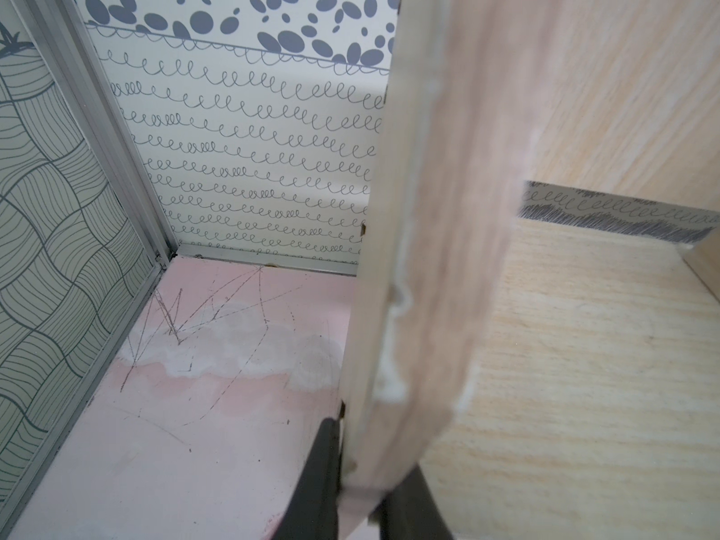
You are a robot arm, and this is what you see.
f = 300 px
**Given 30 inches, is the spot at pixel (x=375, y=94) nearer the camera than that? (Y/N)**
Y

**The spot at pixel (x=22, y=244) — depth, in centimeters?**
29.2 centimeters

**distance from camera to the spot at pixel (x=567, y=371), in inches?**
5.3 inches

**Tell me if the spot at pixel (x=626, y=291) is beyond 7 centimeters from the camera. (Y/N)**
Y

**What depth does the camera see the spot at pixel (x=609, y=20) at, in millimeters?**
109 millimeters

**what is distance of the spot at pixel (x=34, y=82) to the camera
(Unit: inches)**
11.2 inches

